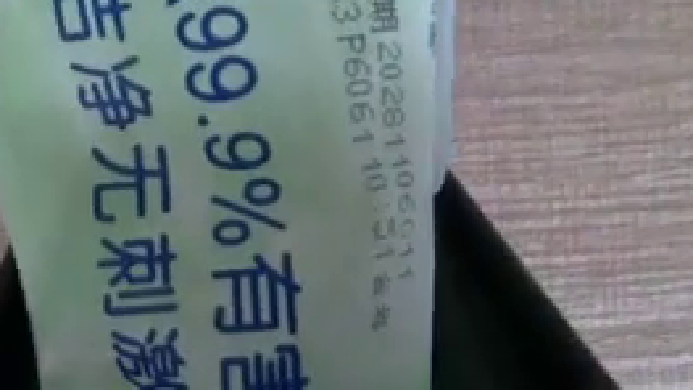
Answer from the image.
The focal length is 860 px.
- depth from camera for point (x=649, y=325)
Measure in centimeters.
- 18.8 cm
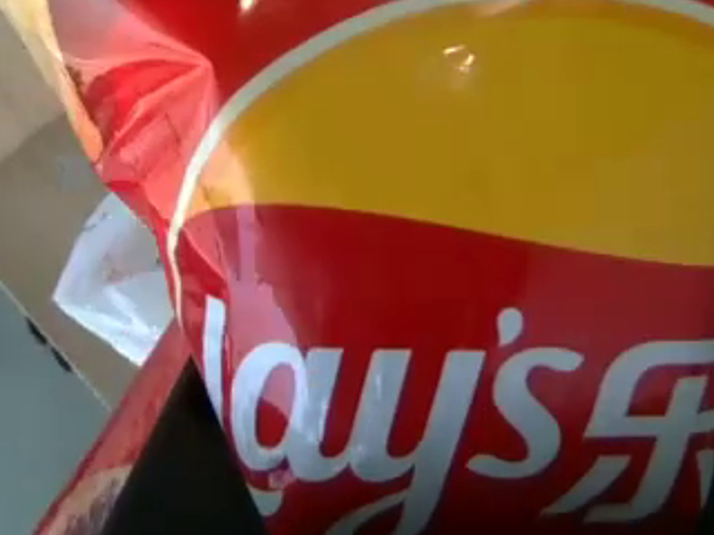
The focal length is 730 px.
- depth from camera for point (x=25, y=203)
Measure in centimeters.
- 75.2 cm
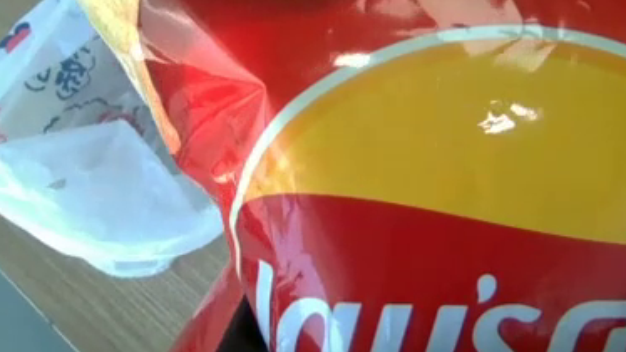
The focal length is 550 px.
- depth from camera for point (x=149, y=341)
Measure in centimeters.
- 42.4 cm
